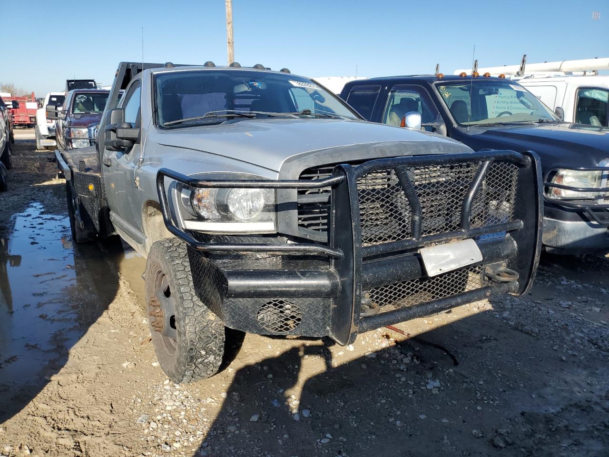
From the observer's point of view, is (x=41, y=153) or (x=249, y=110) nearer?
(x=249, y=110)

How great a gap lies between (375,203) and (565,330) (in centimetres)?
229

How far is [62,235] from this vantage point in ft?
21.3

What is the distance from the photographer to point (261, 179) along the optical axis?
2494mm

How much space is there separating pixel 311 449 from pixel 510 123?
14.9 feet

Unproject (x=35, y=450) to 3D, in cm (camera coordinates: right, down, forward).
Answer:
(-136, 112, 246)

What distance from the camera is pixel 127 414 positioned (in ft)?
9.04

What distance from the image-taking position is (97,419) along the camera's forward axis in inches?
107

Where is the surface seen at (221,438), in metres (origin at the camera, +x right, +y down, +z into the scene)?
(-0.44, 1.11, 2.55)

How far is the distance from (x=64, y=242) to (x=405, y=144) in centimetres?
509

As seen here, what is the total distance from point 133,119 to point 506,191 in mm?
2941

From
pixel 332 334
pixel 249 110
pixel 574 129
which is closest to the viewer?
pixel 332 334

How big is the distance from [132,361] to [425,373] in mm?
1976

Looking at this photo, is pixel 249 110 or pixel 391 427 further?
pixel 249 110

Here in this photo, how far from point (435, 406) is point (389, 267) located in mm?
1028

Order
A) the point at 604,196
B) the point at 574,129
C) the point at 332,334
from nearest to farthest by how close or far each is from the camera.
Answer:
the point at 332,334, the point at 604,196, the point at 574,129

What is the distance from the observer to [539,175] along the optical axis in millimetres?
2719

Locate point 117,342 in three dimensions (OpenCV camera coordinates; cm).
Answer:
(-140, 85, 361)

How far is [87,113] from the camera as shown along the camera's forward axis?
38.8ft

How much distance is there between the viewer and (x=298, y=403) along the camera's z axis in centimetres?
284

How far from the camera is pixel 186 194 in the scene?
2.59 m

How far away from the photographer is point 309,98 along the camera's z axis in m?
4.12

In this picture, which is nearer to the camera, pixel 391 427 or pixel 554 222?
pixel 391 427
